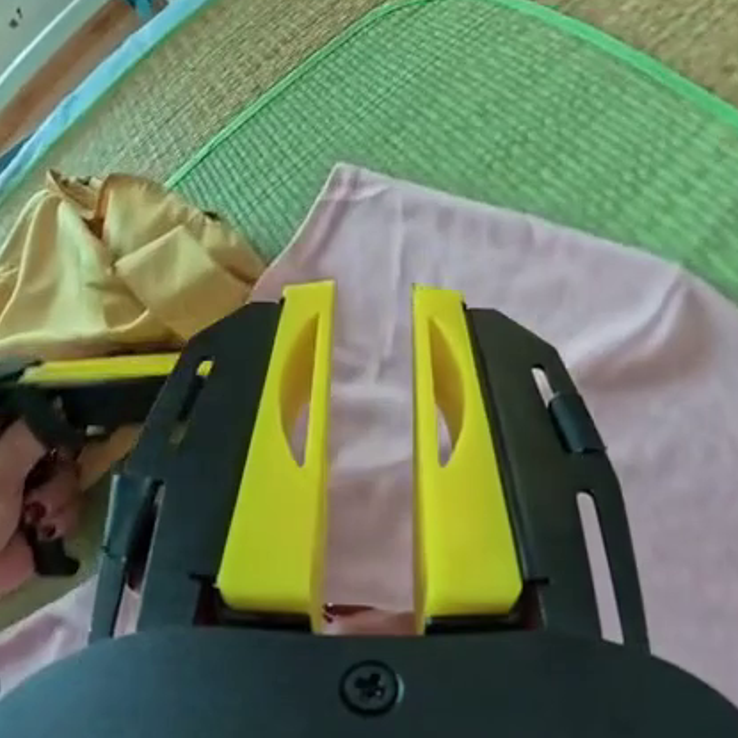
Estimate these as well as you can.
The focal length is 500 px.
What is the depth value of the point at (11, 260)?
[A] 10.8 cm [B] 23.4 cm [C] 50.8 cm
C
Which sits in front relative to the camera, the point at (641, 671) or the point at (248, 54)?
[A] the point at (641, 671) [B] the point at (248, 54)
A
Compute the norm of the vector from the point at (596, 27) to the point at (713, 297).
[A] 12.9 cm [B] 25.8 cm [C] 3.2 cm [D] 6.4 cm
B
What's the length of the vector from the point at (248, 54) to the point at (11, 260)?
[A] 18.2 cm [B] 81.3 cm [C] 8.6 cm [D] 38.5 cm
D
Report the depth value at the point at (6, 56).
[A] 227.3 cm [B] 1005.3 cm [C] 108.1 cm [D] 478.0 cm
A
What distance separates the point at (596, 27) from the camera?
[A] 7.0 cm [B] 70.1 cm [C] 15.1 cm [D] 32.6 cm
D
